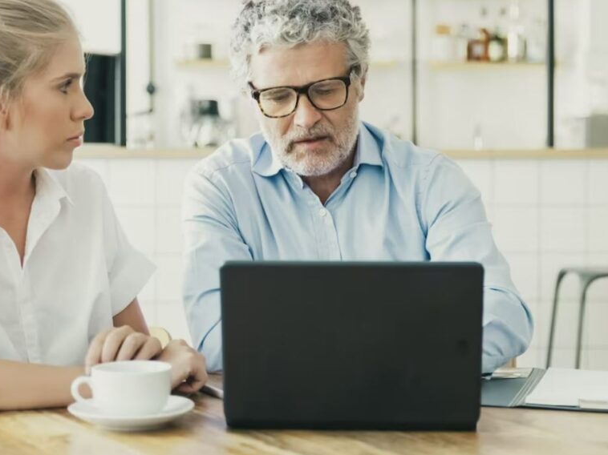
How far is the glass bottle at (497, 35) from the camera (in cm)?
585.7
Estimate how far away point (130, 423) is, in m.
1.017
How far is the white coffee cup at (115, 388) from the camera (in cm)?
101.7
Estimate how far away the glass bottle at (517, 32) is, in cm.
582.8
